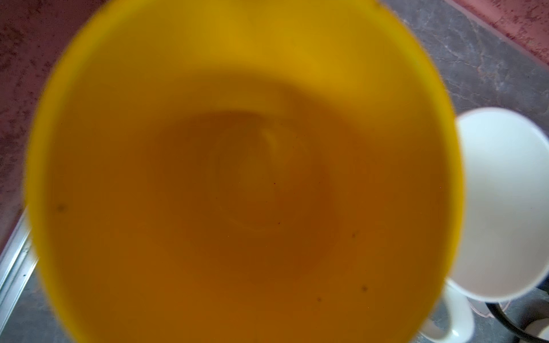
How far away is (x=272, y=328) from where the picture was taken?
2.54 inches

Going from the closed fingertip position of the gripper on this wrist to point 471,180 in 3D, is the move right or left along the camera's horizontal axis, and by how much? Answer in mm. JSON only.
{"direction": "right", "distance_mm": 126}

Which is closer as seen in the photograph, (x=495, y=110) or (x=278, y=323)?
(x=278, y=323)

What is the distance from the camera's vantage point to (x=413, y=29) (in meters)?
0.212

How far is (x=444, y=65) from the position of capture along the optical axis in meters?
0.216

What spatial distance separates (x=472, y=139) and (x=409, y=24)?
178 millimetres

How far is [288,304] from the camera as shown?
0.225 feet

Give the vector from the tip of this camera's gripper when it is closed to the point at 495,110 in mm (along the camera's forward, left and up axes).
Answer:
(-5, -104, 77)

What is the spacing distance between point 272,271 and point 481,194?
135mm

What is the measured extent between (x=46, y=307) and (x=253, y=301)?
208mm

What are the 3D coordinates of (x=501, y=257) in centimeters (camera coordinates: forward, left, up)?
(10.1, -11.9, -4.3)

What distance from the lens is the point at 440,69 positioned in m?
0.215

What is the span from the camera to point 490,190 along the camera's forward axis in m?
0.115

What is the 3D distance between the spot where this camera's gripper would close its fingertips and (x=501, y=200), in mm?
138

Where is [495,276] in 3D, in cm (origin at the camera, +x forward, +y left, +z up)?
(9.5, -11.0, -4.9)

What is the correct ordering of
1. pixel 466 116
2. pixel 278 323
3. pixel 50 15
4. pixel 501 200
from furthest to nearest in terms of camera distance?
pixel 50 15, pixel 501 200, pixel 466 116, pixel 278 323

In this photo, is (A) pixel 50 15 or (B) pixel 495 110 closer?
(B) pixel 495 110

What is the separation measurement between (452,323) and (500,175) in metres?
0.080

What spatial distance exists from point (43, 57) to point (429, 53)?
0.371m

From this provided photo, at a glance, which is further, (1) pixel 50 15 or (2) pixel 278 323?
(1) pixel 50 15

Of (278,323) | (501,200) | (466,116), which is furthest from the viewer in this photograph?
(501,200)

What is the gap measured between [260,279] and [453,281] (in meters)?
0.091

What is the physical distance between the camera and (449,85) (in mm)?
216

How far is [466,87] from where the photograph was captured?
0.218 meters

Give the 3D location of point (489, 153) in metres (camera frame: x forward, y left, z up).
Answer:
(0.107, -0.121, 0.009)

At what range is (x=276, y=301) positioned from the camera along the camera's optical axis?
73 mm

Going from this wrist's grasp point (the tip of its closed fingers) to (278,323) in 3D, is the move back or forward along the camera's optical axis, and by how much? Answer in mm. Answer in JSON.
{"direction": "back", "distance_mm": 30}
